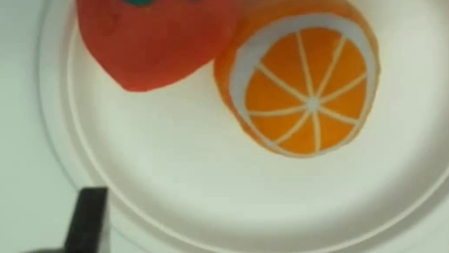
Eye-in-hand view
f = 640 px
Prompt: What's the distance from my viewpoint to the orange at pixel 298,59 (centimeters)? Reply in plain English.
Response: The orange at pixel 298,59 is at a depth of 20.4 centimeters.

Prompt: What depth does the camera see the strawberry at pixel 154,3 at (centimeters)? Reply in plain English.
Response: In camera coordinates, the strawberry at pixel 154,3 has a depth of 19.7 centimeters.

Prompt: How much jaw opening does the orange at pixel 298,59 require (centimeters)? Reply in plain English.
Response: The real width of the orange at pixel 298,59 is roughly 5.3 centimeters.

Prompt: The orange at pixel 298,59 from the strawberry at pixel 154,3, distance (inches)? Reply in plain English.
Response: The straight-line distance between the orange at pixel 298,59 and the strawberry at pixel 154,3 is 1.9 inches.

